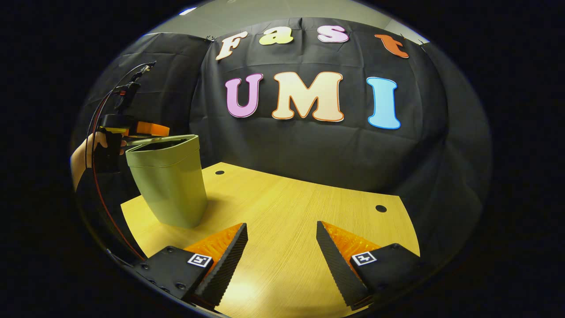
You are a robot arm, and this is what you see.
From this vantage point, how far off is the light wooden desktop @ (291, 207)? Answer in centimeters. 50.2 cm
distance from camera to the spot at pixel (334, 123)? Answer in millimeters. 578 mm
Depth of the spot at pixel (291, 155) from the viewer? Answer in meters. 0.721 m
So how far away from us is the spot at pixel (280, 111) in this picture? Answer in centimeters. 65.3 cm
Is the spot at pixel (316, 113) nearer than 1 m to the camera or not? yep
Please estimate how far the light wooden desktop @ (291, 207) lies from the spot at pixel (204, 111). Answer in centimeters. 88.5 cm
